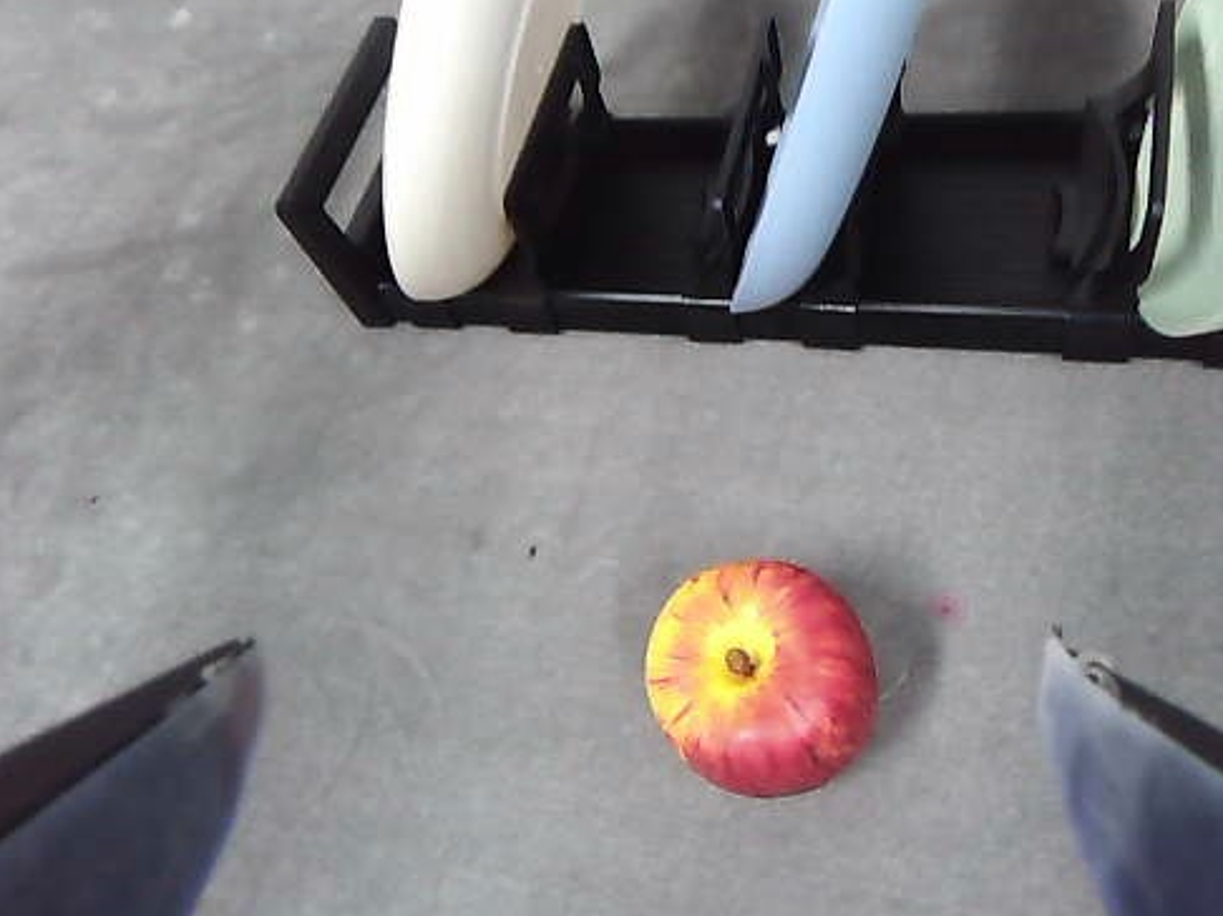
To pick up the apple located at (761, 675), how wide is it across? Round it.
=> Approximately 7 centimeters.
